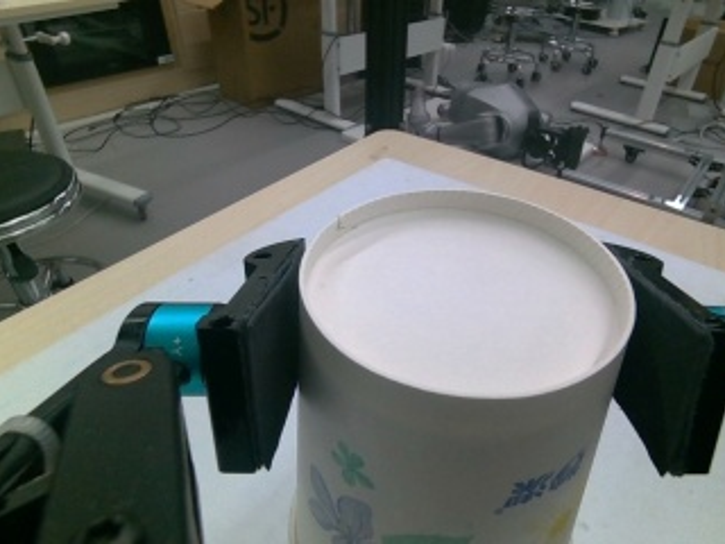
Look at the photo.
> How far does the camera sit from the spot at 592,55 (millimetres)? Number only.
3224
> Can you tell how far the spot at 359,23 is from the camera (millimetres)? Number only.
2176
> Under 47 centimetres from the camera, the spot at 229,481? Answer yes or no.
yes
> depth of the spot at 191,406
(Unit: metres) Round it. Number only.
0.28
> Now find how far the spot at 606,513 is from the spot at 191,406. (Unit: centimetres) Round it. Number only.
22
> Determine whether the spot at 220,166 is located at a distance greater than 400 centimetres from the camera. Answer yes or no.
no
